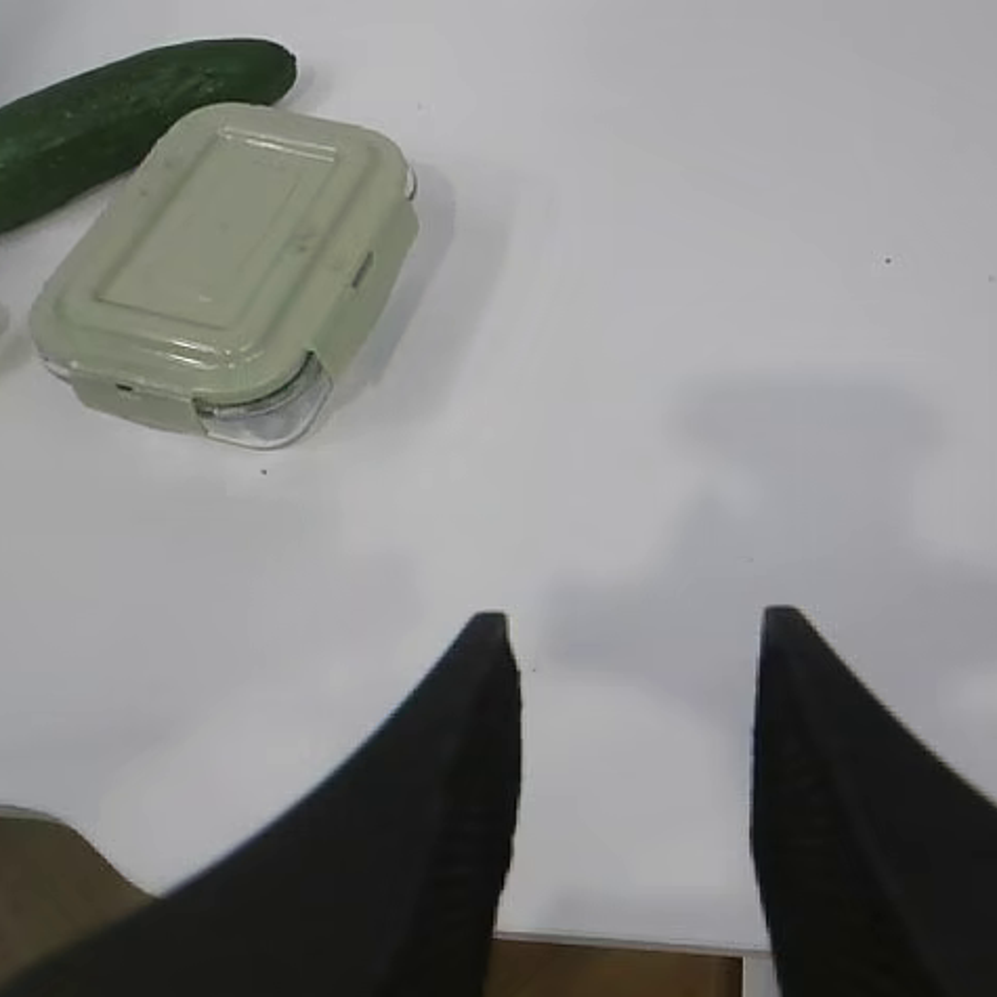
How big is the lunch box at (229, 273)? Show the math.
Actual size ≈ 14.1 cm
Endpoints: (137, 422), (326, 119)
Size in the image = √((326 - 137)² + (422 - 119)²) = 357 px
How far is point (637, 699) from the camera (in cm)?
35.2
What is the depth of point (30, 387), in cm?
40.9
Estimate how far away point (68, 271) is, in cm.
36.5
